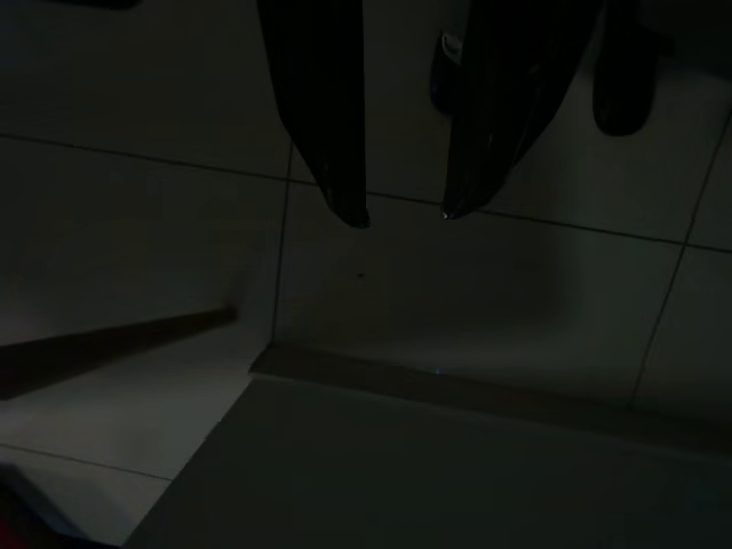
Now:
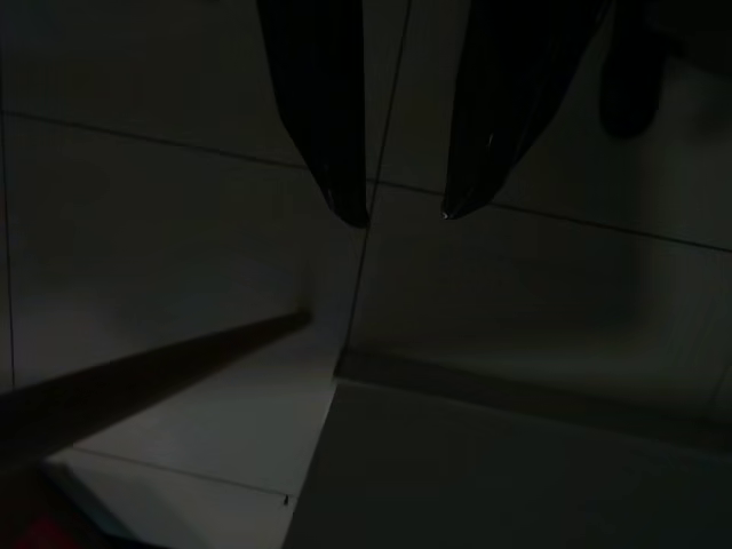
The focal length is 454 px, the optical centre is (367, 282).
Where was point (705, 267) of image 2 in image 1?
[621, 254]
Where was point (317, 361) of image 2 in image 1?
[244, 357]
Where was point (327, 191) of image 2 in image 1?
on the gripper
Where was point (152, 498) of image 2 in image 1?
[99, 498]
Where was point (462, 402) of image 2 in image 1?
[379, 394]
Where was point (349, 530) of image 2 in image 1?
[211, 508]
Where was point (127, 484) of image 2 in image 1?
[75, 484]
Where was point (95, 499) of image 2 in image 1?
[45, 500]
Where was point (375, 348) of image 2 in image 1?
[302, 343]
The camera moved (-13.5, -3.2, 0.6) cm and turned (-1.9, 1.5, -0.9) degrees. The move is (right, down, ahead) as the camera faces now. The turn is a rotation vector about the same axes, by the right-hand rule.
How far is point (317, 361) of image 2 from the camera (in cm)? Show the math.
In image 1: (244, 357)
Lens distortion: small
Corrected for the turn = (244, 357) rotated by (1.9, -1.5, 0.9) degrees = (231, 340)
Disparity in x = 231 - 317 = -86 px
Pixels from centre = 231 - 367 = -136 px
Depth = (focal length * move right - pixels from centre * move ahead) / disparity = (454 * (-13.5) - (-136) * 0.6) / (-86) = (-6129 - (-81.6)) / (-86) = -6047.4 / (-86) = 70.3 cm
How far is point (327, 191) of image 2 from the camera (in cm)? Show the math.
In image 1: it moves with the camera, so can't triangulate
Estimated depth: about 9.0 cm
